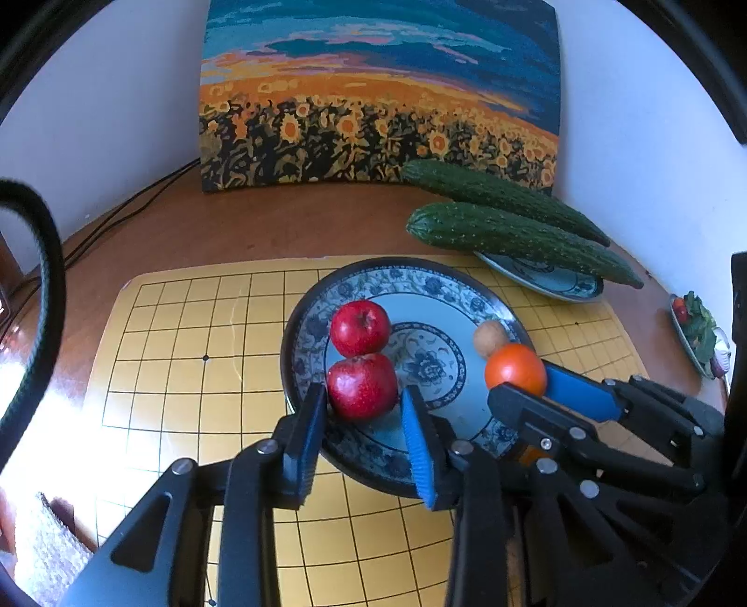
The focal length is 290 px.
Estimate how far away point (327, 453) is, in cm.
10.9
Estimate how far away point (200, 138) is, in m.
0.229
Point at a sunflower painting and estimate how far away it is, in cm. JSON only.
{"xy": [312, 89], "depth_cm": 22.8}
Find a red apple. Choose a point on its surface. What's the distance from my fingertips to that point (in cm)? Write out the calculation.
Where the fingertips would meet: pixel (361, 393), depth ≈ 13.1 cm
Red apple: pixel (362, 384), depth ≈ 11.2 cm
Forward = object depth - fingertip depth = 11.2 - 13.1 = -1.9 cm
Right of the fingertips ≈ 0.0 cm
Down from the fingertips ≈ -0.9 cm
Straight-line distance = sqrt(forward^2 + right^2 + down^2) = sqrt((-1.9)^2 + 0.0^2 + (-0.9)^2) = 2.1 cm
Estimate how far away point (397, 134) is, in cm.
27.5
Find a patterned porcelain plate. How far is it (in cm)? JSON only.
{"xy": [569, 285], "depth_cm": 21.3}
